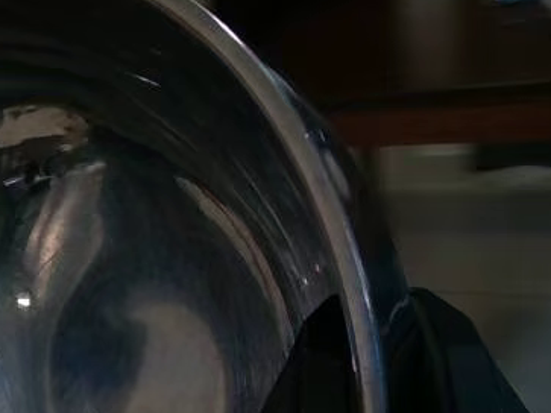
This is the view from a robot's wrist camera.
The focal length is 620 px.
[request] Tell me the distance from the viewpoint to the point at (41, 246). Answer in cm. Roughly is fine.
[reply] The depth is 14 cm.
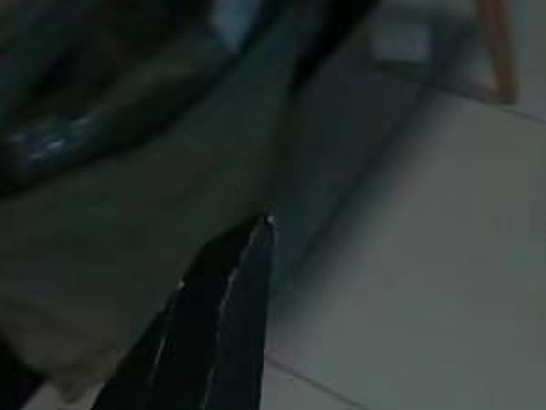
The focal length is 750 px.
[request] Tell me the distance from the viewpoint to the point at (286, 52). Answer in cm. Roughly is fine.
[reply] The depth is 85 cm.
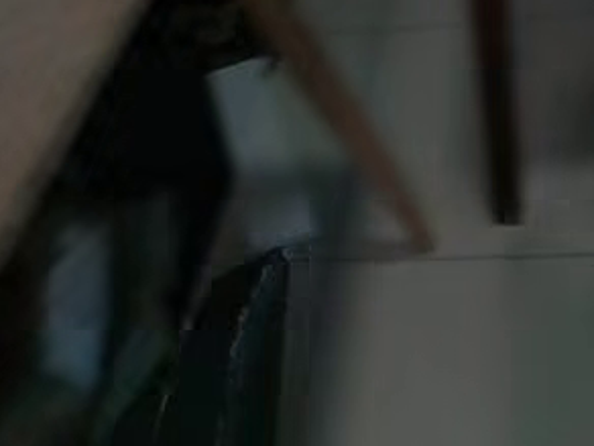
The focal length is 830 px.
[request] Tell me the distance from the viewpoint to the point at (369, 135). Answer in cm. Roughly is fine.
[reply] The depth is 92 cm.
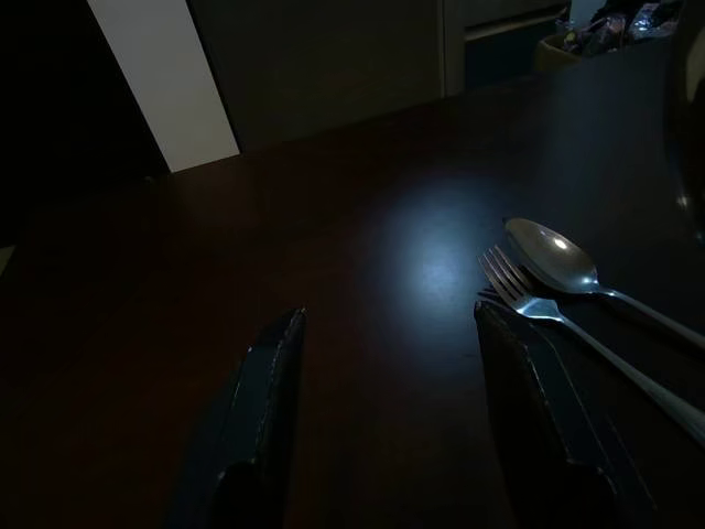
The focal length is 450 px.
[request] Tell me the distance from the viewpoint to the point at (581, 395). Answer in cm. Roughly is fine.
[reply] The depth is 7 cm.
